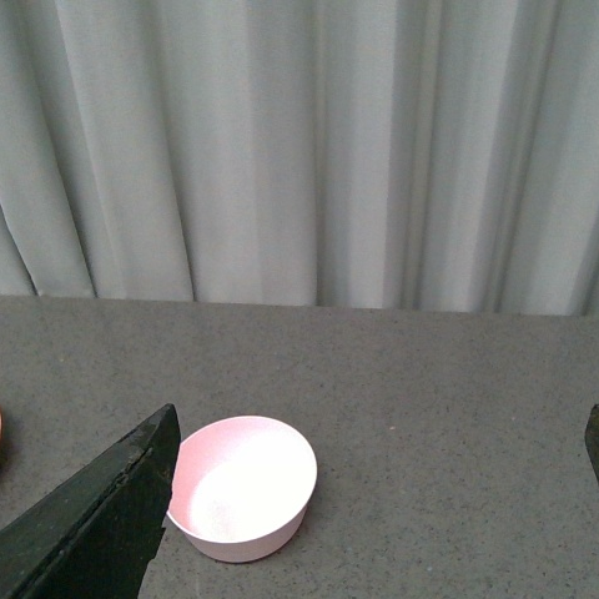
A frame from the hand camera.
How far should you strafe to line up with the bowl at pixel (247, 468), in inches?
For the bowl at pixel (247, 468): 3.4 in left.

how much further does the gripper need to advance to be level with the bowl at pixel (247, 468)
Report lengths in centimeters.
Around 23.9 cm forward.

